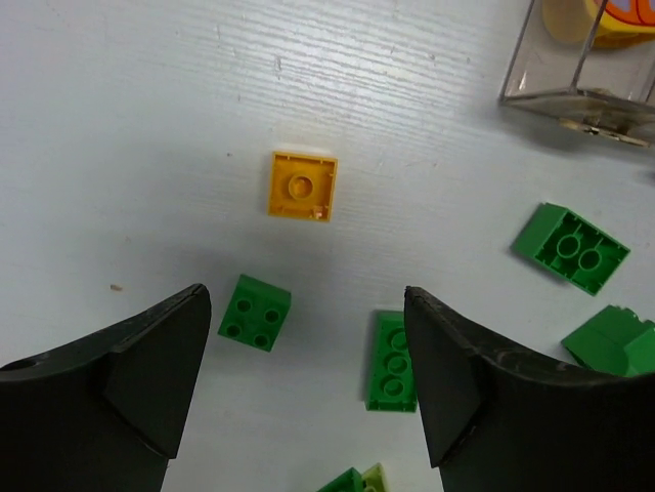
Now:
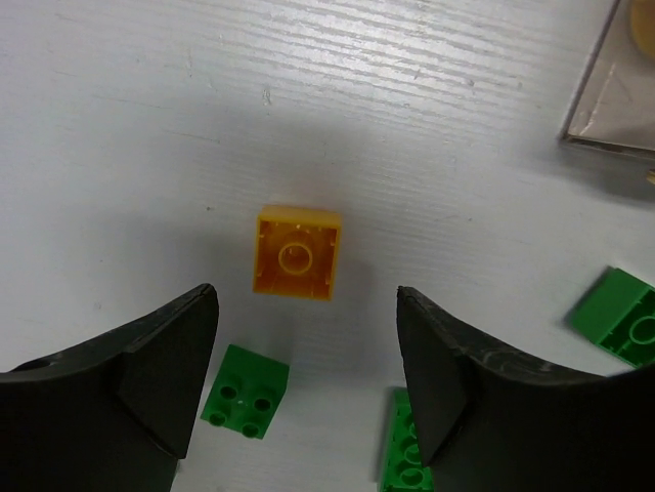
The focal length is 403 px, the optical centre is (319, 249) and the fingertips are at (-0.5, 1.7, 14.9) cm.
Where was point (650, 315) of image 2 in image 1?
[571, 233]
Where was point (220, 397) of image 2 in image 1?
[237, 310]
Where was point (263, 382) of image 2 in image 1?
[271, 298]
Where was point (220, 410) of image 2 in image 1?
[236, 322]
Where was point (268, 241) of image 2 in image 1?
[280, 173]
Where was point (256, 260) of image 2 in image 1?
[270, 188]
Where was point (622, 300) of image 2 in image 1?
[549, 224]
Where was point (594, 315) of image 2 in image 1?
[530, 238]
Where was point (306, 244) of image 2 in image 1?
[309, 176]
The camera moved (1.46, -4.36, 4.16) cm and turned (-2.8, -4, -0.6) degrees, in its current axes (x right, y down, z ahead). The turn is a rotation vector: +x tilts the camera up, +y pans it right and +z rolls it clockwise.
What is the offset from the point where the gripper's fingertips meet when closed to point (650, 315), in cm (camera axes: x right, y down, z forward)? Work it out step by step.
In image 1: (571, 233)
Lens distortion: small
With the camera's turn undone = (571, 233) rotated by (2.8, 4, 0.6) degrees = (613, 215)
Shift in y = 215 - 315 = -100 px
Pixels from centre = 215 - 249 = -34 px
Depth = (focal length * move down - pixels from centre * move ahead) / shift = (403 * (-4.36) - (-34) * 4.16) / (-100) = (-1757.08 - (-141.44)) / (-100) = -1615.64 / (-100) = 16.2 cm
Right of the camera ≈ 13.5 cm
Down from the camera ≈ 2.7 cm
Offset = (right, down, depth) - fingertips = (13.5, 2.7, 16.2) - (-0.5, 1.7, 14.9) = (14.0, 1.0, 1.3) cm
Between the fingers? no
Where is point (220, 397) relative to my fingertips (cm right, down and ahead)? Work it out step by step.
In image 1: (237, 310)
Lens distortion: small
With the camera's turn undone = (237, 310) rotated by (2.8, 4, 0.6) degrees = (266, 289)
Shift in y = 289 - 397 = -108 px
Pixels from centre = 289 - 249 = 40 px
Depth = (focal length * move down - pixels from centre * move ahead) / shift = (403 * (-4.36) - 40 * 4.16) / (-108) = (-1757.08 - 166.4) / (-108) = -1923.48 / (-108) = 17.8 cm
Right of the camera = (x - centre x) * depth / focal length = (220 - 319) * 17.8 / 403 = -4.4 cm
Down from the camera = (y - centre y) * depth / focal length = (397 - 249) * 17.8 / 403 = 6.5 cm
Offset = (right, down, depth) - fingertips = (-4.4, 6.5, 17.8) - (-0.5, 1.7, 14.9) = (-3.9, 4.8, 2.9) cm
Between the fingers? no
